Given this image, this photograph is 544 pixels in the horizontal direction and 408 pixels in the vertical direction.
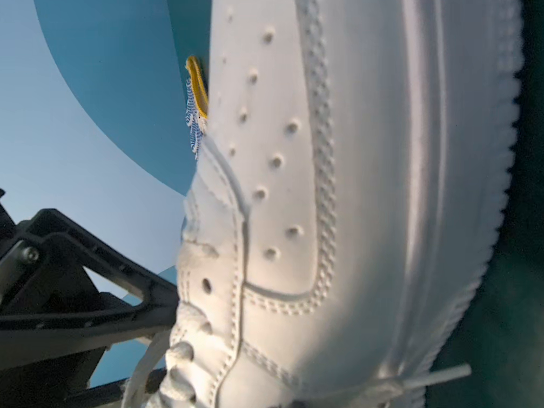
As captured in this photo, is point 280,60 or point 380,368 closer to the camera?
point 280,60

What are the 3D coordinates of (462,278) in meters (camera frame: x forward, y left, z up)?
(0.090, -0.048, -0.018)

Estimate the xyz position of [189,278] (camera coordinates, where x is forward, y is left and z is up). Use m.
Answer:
(0.094, 0.021, -0.018)

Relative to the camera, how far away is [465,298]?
3.83 inches

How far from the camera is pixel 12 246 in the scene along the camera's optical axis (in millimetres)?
166

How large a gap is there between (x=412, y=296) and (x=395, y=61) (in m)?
0.05

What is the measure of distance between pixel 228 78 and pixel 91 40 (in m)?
0.66

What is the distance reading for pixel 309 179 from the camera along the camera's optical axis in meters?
0.07

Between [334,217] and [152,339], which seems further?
[152,339]

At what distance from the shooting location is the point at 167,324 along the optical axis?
0.491ft

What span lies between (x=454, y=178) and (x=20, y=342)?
0.16 meters

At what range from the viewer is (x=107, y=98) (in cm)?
65.7

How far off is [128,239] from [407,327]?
730mm

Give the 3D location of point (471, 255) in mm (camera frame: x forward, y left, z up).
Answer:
(87, -49, -12)

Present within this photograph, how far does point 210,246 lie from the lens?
0.279ft

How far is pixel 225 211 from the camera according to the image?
0.262 ft

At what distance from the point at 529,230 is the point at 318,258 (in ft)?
0.16

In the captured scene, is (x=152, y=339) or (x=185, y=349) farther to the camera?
(x=152, y=339)

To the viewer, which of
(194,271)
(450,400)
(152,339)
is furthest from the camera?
(152,339)

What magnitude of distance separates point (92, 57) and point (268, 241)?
26.65 inches

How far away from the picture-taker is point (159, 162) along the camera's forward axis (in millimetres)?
714

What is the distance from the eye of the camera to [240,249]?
3.15 inches

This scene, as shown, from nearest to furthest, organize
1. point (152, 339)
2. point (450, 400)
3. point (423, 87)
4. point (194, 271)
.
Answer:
point (423, 87), point (194, 271), point (450, 400), point (152, 339)
